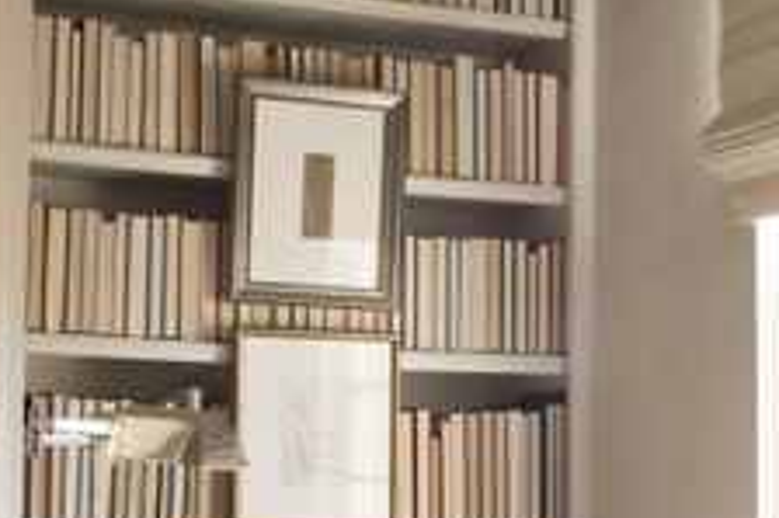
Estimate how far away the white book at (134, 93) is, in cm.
275.8
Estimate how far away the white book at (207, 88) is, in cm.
281.2
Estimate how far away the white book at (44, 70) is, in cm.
269.3
